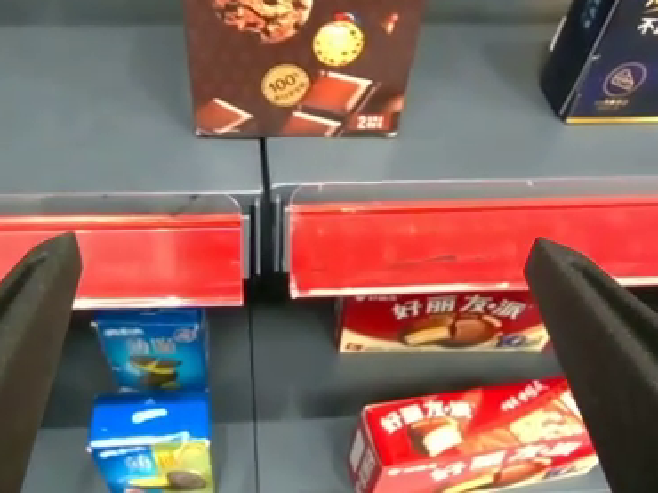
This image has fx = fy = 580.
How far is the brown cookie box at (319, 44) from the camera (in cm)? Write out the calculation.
Physical size ≈ 8.4 cm
Edges: (187, 44), (417, 44)
Apparent size = 417 − 187 = 230 px
Depth = focal length × physical size ÷ apparent size = 580 × 8.4 ÷ 230 = 21.2 cm
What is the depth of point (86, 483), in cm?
54.2
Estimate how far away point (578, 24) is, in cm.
23.8
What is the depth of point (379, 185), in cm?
22.8
